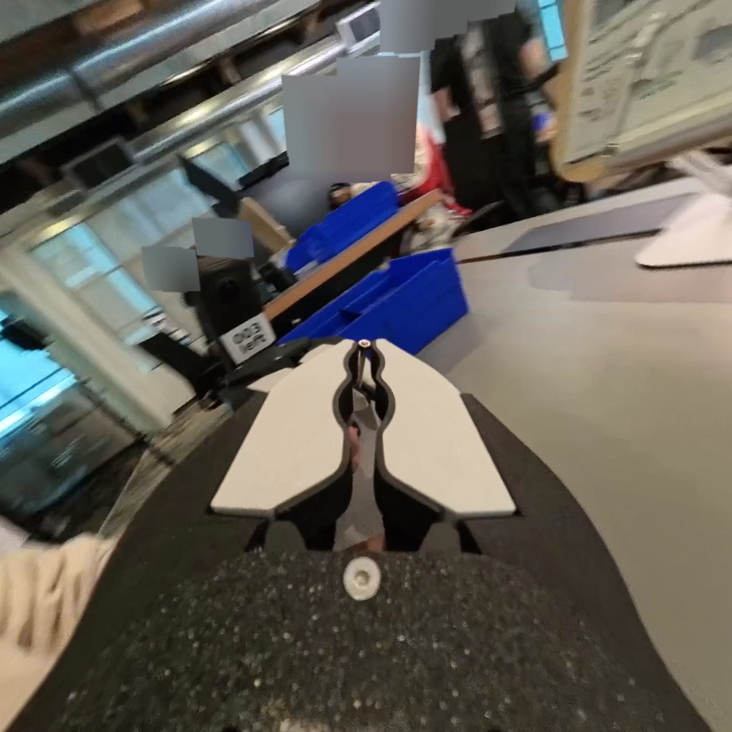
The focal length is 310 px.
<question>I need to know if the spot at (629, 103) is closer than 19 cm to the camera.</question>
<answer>no</answer>
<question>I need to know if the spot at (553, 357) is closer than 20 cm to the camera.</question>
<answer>no</answer>
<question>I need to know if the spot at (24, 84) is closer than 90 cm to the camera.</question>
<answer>no</answer>
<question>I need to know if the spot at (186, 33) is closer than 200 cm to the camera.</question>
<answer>no</answer>
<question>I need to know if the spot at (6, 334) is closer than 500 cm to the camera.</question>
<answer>yes</answer>
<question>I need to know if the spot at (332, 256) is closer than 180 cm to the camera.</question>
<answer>yes</answer>
